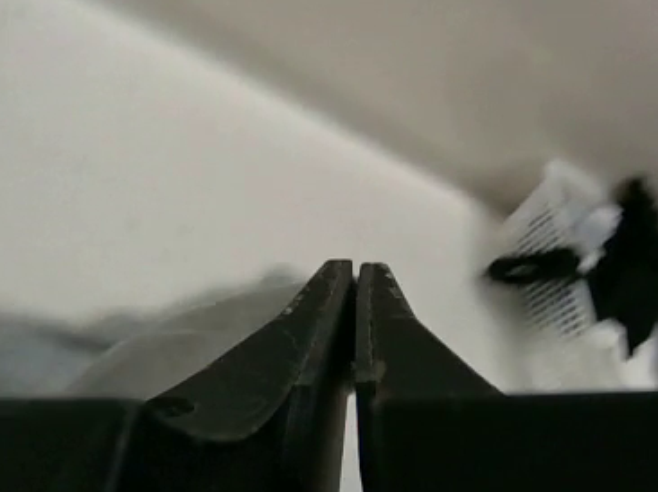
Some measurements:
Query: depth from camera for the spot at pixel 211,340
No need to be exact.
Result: Around 520 millimeters.
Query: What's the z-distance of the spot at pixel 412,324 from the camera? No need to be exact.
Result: Around 105 millimeters.
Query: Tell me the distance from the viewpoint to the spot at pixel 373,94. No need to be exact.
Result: Around 791 millimeters.
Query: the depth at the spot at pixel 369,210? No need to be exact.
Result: Around 723 millimeters.
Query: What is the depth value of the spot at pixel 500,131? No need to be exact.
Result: Around 852 millimeters.
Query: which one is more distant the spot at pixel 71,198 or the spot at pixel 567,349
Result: The spot at pixel 567,349.
